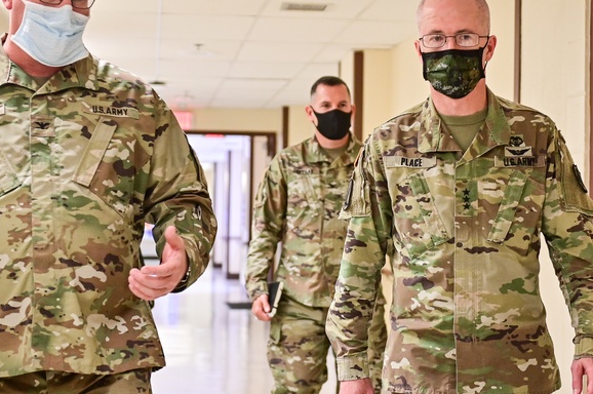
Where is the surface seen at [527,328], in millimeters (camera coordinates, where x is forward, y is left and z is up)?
(2070, -532, -304)

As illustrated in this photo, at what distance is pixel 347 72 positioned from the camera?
311 inches

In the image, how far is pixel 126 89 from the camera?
2.00 meters

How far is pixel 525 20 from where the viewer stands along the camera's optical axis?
4.02 meters

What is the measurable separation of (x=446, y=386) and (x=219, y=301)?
35.9 ft

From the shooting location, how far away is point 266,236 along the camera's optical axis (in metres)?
3.80

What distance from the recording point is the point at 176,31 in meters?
6.87

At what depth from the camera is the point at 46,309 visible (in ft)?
5.99

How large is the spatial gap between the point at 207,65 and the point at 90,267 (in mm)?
6728

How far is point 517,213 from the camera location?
82.3 inches

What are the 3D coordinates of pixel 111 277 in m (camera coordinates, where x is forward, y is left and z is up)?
(1.88, 0.39, -0.17)

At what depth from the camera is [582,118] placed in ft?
11.2

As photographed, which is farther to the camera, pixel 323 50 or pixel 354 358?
pixel 323 50

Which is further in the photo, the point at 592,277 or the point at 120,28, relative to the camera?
the point at 120,28

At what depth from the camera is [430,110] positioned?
220 centimetres

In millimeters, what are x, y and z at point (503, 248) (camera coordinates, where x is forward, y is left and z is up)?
(2070, -474, -119)

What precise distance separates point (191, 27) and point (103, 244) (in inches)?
199

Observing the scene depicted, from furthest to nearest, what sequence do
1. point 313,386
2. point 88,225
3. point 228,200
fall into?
point 228,200, point 313,386, point 88,225

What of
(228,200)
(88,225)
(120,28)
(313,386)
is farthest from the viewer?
(228,200)

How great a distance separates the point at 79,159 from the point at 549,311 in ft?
7.73

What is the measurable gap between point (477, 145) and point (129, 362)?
0.94m

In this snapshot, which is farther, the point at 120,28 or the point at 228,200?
the point at 228,200

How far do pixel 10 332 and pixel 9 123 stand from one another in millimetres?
444
